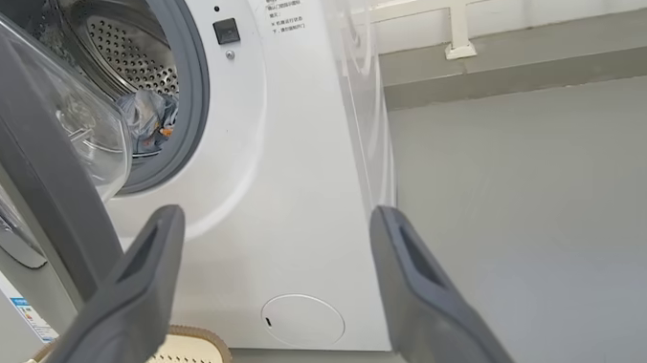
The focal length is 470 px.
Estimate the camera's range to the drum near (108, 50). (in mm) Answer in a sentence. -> The depth is 729 millimeters.
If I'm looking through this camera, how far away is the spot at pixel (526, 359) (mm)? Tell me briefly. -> Roughly 574 millimeters.
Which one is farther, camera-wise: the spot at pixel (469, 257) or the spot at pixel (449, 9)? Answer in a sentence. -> It's the spot at pixel (449, 9).
